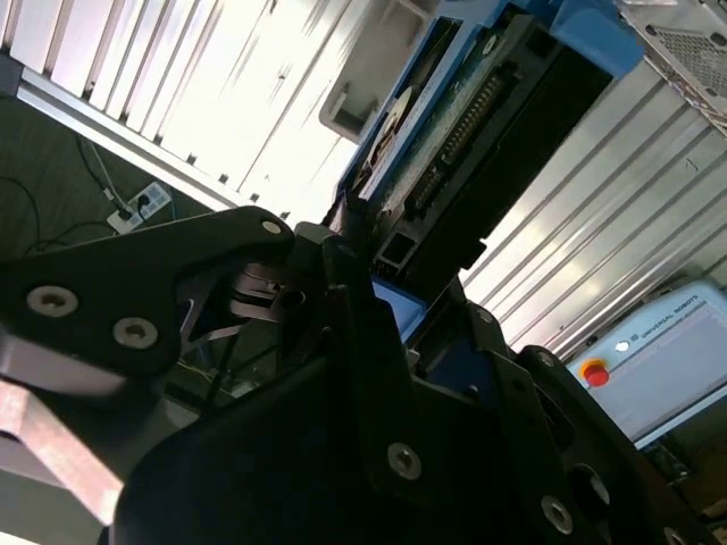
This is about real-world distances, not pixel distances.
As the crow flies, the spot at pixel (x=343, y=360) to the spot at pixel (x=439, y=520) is 0.031 m.
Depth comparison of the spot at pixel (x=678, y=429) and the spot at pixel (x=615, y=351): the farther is the spot at pixel (x=678, y=429).
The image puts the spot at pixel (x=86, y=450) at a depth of 0.062 m.
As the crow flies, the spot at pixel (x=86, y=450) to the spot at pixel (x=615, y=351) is 0.646 m.
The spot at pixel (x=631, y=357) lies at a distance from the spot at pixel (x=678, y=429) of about 1.693 m.
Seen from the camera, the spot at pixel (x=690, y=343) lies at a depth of 0.591 m.
